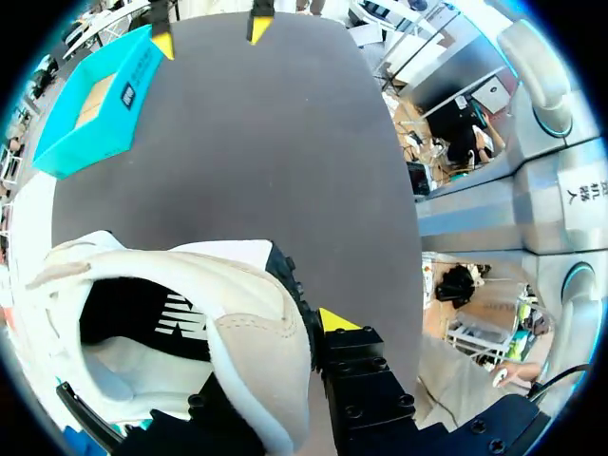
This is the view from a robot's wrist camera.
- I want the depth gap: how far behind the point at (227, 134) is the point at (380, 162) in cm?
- approx. 8.2 cm
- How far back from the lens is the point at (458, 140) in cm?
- approx. 128.3 cm
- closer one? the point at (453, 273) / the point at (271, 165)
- the point at (271, 165)
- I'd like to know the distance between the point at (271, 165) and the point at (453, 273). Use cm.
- approx. 180.9 cm
